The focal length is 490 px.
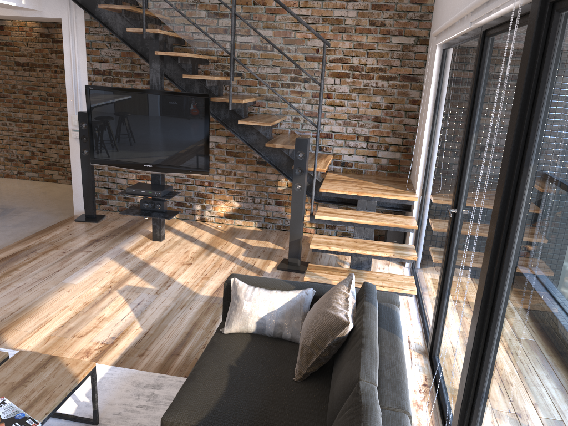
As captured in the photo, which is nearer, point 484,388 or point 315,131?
point 484,388

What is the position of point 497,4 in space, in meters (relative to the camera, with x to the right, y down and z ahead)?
(0.92, -0.94, 2.13)

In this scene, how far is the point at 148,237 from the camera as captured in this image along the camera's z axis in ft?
16.9

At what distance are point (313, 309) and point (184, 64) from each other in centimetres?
322

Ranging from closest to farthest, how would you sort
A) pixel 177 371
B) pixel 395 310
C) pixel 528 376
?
pixel 528 376
pixel 395 310
pixel 177 371

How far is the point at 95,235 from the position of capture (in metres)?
5.11

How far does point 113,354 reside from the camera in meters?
3.06

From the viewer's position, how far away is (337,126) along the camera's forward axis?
205 inches

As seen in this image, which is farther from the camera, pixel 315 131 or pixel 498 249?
pixel 315 131

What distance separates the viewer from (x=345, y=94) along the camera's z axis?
5.11 m

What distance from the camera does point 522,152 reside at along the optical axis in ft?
5.93

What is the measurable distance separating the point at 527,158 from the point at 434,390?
1660mm

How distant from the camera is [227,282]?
2.80 m

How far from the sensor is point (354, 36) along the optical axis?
494 centimetres

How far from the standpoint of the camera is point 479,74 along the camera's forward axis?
270 cm

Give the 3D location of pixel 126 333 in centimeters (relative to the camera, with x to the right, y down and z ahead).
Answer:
(-106, 76, 330)

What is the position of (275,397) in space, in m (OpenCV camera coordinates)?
(-0.04, 0.78, 2.16)

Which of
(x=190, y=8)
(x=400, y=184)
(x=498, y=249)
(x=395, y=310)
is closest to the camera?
(x=498, y=249)

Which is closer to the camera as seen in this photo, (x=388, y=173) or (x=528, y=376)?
(x=528, y=376)

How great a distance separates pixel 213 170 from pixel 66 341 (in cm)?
284

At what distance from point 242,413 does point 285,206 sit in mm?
3635

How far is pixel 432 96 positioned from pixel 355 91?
0.99 m

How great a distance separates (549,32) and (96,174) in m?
5.22
